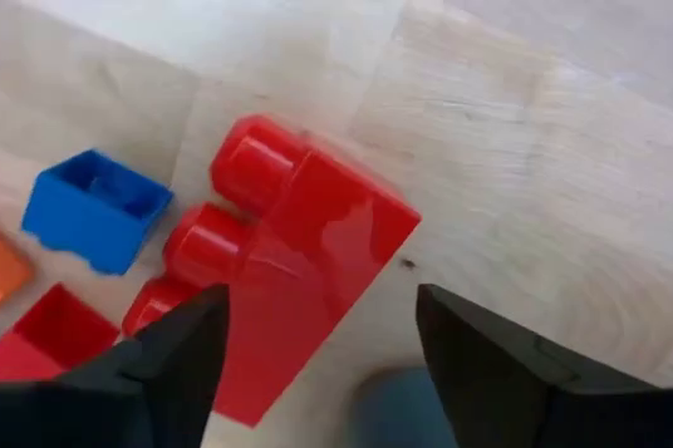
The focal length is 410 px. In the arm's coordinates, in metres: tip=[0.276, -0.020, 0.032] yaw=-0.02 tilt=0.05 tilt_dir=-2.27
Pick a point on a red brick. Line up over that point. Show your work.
Red brick: pixel (301, 257)
Going straight down, the gripper lands at: (321, 276)
Offset right in the picture: about -0.006 m
Offset up in the picture: about 0.006 m
Picture right, in the arm's axes = (cos(yaw), sin(yaw)) = (cos(-0.02), sin(-0.02)) = (1.000, -0.020)
Picture up, in the arm's axes = (-sin(yaw), cos(yaw)) = (0.020, 1.000)
Move = offset right * picture right + offset up * picture up = -0.006 * (1.000, -0.020) + 0.006 * (0.020, 1.000) = (-0.006, 0.006) m
Goal = tip + move = (0.276, -0.020) + (-0.006, 0.006) = (0.270, -0.014) m
Distance to move = sqrt((-0.006)^2 + 0.006^2) = 0.008 m
Lined up before moving (within 0.02 m)? 0.008 < 0.02, so yes
